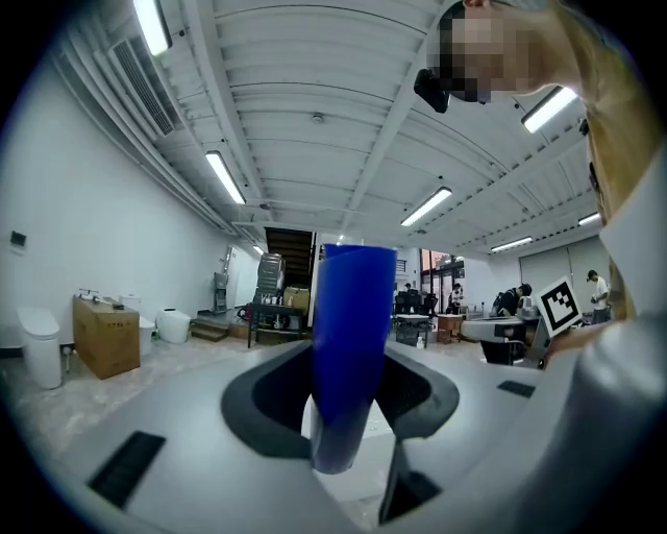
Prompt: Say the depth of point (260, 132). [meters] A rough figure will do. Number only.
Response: 1.45

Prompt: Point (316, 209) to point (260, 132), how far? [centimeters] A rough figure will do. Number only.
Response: 186

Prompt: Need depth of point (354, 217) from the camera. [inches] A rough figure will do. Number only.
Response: 135

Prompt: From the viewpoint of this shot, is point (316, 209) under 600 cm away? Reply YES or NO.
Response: YES

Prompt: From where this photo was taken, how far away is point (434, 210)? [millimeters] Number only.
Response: 2732

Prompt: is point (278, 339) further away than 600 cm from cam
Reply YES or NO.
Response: NO

